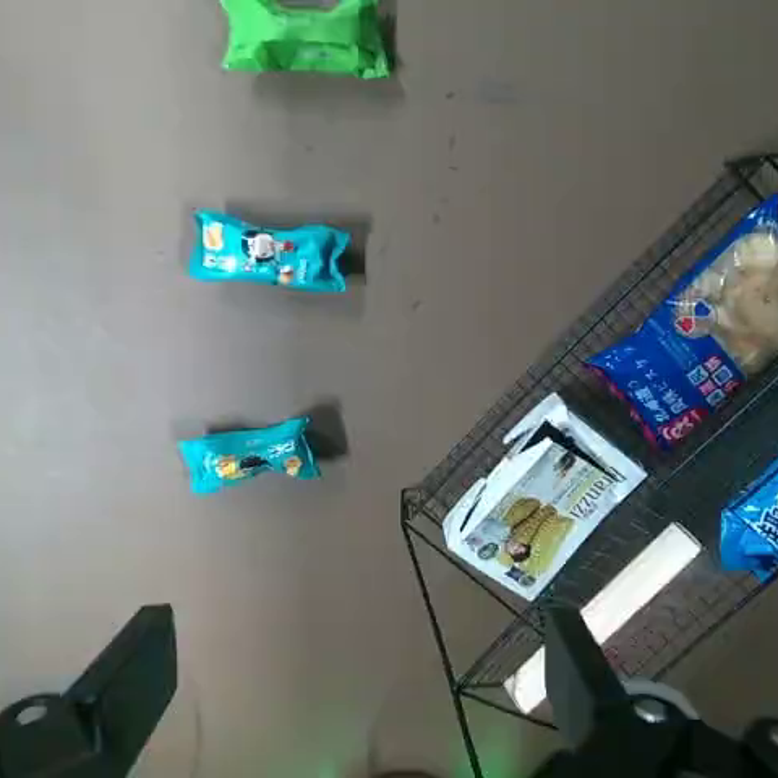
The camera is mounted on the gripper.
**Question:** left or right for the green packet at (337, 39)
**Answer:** left

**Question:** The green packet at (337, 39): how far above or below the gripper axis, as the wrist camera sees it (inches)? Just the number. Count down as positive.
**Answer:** -10.9

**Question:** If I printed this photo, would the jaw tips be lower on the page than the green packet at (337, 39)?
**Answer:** yes

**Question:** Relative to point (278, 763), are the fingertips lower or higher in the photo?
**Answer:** higher

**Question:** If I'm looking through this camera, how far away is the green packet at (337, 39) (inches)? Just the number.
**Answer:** 18.2

